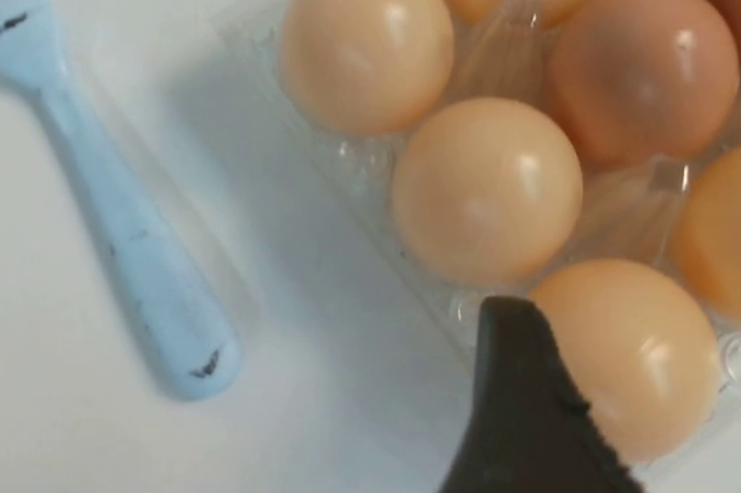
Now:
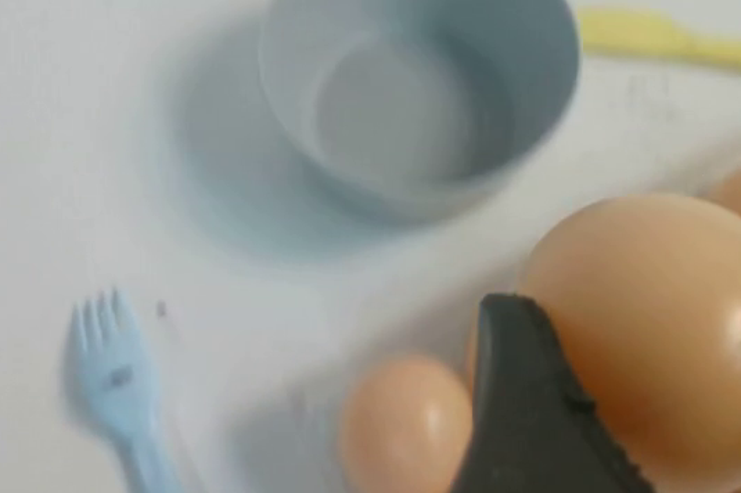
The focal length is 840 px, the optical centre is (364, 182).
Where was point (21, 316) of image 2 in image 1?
out of view
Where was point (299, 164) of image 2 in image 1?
out of view
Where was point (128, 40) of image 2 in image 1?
out of view
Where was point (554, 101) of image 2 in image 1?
out of view
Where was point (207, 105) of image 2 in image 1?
out of view
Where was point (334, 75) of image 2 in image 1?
out of view
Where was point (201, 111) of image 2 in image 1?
out of view
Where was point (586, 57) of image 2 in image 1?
out of view
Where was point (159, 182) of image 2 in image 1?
out of view
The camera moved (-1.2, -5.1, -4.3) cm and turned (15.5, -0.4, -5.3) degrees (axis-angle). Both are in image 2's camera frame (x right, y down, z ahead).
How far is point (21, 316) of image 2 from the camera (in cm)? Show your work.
Match in image 1: out of view, so can't triangulate
Estimated depth ≈ 33.6 cm
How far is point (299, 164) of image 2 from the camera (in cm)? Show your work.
Match in image 1: out of view, so can't triangulate
Estimated depth ≈ 36.7 cm
